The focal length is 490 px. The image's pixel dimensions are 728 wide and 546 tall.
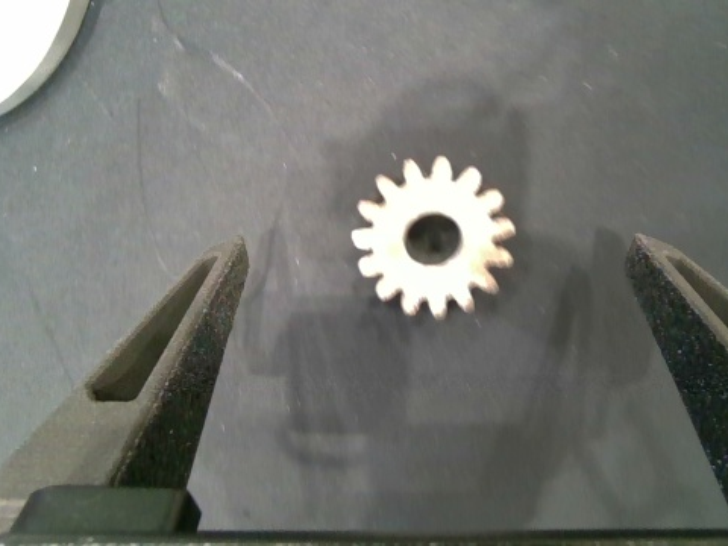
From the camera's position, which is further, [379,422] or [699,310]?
[379,422]

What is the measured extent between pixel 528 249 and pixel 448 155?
0.128ft

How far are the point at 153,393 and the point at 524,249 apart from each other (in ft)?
0.38

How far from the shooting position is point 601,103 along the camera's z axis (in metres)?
0.14

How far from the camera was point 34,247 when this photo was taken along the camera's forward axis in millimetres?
174

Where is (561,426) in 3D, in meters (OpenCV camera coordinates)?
(0.069, 0.054, 0.167)

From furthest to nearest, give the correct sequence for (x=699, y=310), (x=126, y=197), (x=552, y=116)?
(x=126, y=197) > (x=552, y=116) > (x=699, y=310)

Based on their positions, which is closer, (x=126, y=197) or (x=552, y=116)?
(x=552, y=116)

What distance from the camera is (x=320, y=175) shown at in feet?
0.51

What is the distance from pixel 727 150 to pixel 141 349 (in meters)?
0.16

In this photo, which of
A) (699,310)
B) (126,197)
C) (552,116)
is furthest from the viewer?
(126,197)

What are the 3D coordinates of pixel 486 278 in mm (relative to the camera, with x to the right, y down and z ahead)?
(33, 1, 131)

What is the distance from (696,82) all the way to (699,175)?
1.05 inches

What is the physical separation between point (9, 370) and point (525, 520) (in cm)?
19.8

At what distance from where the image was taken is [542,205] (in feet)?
0.49

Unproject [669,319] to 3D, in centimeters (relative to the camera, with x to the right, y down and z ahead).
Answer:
(6.6, 1.0, 10.2)

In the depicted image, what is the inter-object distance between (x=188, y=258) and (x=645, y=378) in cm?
15.8

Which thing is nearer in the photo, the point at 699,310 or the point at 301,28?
the point at 699,310

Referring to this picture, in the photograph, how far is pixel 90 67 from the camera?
6.17 inches

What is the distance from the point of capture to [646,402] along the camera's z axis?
0.531 ft

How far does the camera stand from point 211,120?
15.6 cm

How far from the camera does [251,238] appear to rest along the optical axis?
164 mm

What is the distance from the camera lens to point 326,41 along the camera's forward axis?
5.77 inches
